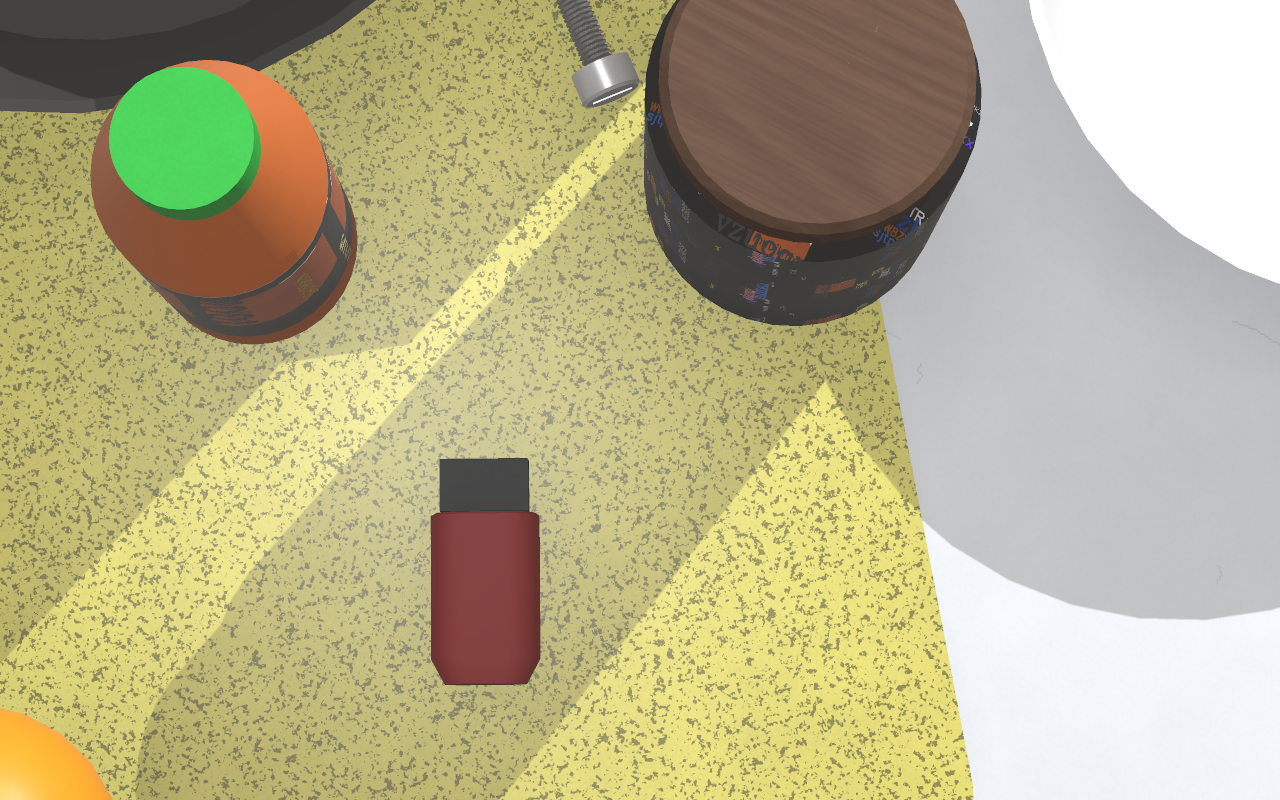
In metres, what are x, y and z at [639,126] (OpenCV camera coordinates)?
(0.000, -0.067, 0.814)

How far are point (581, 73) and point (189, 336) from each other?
0.12 m

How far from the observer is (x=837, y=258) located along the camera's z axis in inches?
27.76

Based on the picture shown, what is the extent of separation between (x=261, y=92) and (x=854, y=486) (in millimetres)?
184

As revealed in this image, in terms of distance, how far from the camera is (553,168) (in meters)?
0.81

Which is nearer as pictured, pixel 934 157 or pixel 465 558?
pixel 934 157

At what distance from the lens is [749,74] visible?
27.16 inches

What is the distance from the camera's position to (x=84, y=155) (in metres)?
0.81

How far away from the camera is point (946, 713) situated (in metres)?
0.80

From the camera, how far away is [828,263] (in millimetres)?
708

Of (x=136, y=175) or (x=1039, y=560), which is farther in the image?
(x=1039, y=560)

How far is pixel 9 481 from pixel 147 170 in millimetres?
149

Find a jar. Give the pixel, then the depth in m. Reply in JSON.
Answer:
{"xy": [805, 147], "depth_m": 0.688}

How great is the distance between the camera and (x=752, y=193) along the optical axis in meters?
0.69

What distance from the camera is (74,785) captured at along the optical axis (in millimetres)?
745

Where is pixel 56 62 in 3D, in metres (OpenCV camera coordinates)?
(-0.141, -0.081, 0.795)

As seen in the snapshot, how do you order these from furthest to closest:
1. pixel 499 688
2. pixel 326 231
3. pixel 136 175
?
1. pixel 499 688
2. pixel 326 231
3. pixel 136 175

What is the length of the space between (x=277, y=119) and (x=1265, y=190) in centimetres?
24.6
